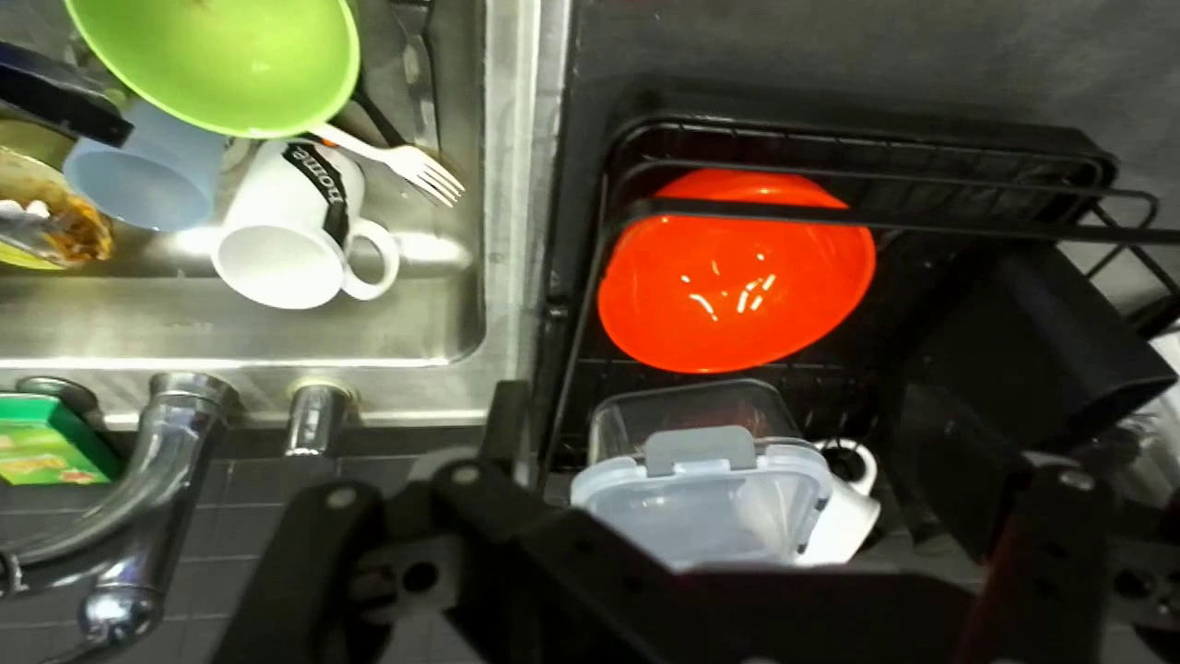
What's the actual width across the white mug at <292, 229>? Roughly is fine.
Approximately 13 cm.

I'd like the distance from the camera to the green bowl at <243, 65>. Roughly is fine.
Approximately 42 cm.

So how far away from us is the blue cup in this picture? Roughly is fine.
Approximately 46 cm.

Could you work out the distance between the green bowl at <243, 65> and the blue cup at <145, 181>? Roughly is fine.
Approximately 12 cm.

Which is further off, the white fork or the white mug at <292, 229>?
The white fork.

